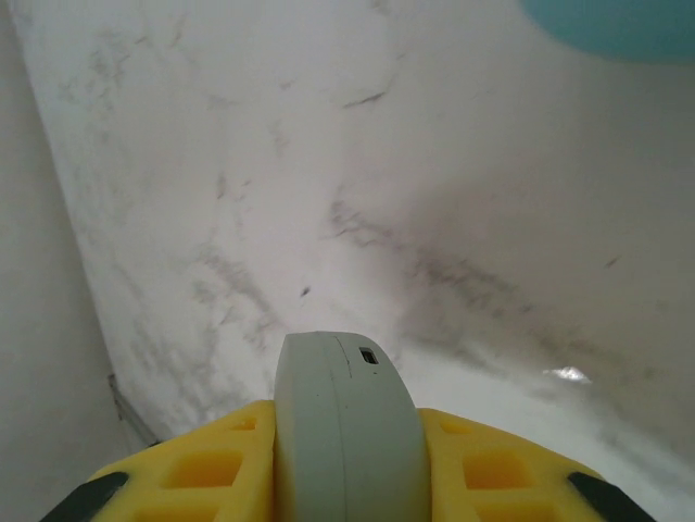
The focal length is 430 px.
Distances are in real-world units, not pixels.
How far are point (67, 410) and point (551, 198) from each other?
74.3 cm

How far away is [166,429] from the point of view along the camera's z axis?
439 mm

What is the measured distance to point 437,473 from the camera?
0.209 feet

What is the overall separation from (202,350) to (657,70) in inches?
10.91

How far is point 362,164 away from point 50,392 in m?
0.682

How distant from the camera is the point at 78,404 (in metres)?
0.638

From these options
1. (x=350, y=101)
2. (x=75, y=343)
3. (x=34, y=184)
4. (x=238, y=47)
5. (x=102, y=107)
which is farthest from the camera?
(x=75, y=343)

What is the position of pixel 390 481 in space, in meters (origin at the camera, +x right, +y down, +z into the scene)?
(0.007, 0.035, 0.069)

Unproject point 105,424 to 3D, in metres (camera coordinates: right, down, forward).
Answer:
(-0.380, 0.252, 0.668)

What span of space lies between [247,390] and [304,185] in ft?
0.468

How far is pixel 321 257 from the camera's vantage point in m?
0.156

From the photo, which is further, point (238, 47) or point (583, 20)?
point (238, 47)

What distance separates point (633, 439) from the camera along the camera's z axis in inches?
3.50

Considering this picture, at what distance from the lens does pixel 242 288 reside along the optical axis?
0.698 feet

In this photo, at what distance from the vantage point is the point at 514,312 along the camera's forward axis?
103 mm

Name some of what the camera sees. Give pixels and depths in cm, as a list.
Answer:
- pale mint case (345, 404): 7.6 cm

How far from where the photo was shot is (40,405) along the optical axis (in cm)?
60.4

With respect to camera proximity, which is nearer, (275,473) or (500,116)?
(275,473)
